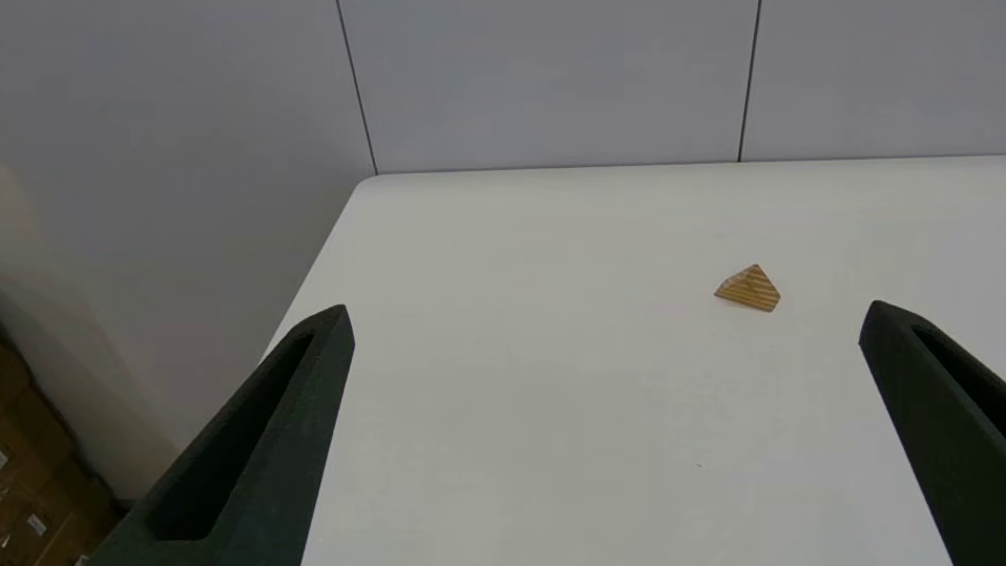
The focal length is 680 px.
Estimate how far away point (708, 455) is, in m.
0.419
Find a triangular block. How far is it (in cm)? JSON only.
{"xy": [751, 290], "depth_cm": 54.4}
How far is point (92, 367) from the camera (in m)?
0.917
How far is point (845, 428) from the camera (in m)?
0.433
